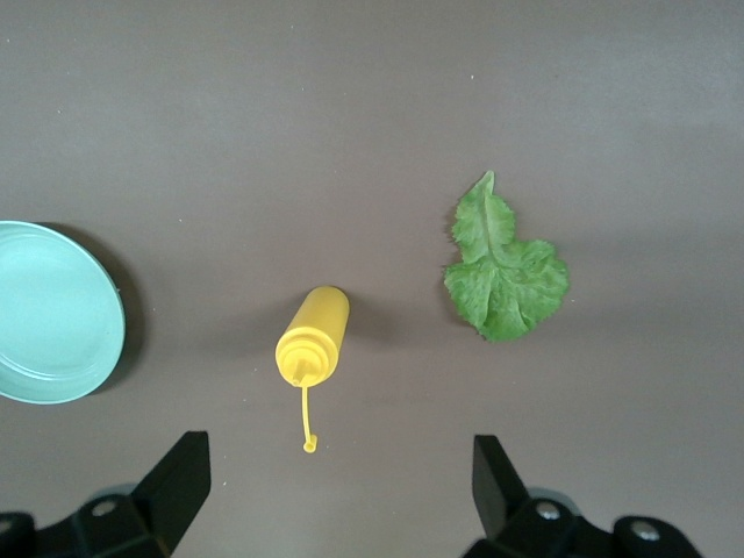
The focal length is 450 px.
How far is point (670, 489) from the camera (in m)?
0.527
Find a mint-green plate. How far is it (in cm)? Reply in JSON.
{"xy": [61, 302], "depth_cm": 47.6}
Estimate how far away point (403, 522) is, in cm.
54.7
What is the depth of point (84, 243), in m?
0.466
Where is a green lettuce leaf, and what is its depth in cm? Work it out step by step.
Pixel: (509, 281)
Edge pixels: (456, 219), (539, 320)
Span in the image = √((539 - 456)² + (320 - 219)²) = 131 px
Actual span ≈ 13.9 cm
Distance from the camera = focal length × actual span / span in the image = 450 × 13.9 / 131 = 47.7 cm
